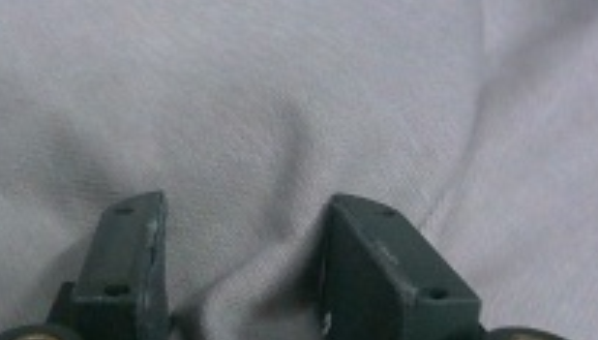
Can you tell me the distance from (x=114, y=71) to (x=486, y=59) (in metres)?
0.088

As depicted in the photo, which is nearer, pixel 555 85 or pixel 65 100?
pixel 65 100

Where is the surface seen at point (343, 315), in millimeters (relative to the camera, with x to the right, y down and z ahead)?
(6, 21, 92)

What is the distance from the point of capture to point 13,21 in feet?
0.367

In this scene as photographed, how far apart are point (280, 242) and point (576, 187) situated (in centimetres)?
6.4

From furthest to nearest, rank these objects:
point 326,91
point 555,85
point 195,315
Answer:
point 555,85
point 326,91
point 195,315

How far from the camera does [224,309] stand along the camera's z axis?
3.76 inches

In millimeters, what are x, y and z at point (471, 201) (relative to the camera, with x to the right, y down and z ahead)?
(31, 6, 124)

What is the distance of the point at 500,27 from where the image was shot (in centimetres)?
16.6

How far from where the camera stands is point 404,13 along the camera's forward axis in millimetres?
138

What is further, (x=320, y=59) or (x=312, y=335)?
(x=320, y=59)

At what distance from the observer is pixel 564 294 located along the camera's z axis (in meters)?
0.120

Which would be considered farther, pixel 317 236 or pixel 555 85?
pixel 555 85

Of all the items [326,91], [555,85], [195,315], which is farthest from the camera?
[555,85]

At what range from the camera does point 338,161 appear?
0.108 metres

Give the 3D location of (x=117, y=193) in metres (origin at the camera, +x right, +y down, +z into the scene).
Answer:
(-0.030, 0.004, 0.100)

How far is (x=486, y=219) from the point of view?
0.123m

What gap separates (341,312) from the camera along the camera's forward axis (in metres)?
0.094

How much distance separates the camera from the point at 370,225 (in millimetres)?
94

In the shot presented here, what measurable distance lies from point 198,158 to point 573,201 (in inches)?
2.88

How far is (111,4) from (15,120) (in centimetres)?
3.3

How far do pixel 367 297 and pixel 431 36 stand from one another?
0.070m

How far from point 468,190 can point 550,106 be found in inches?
1.21
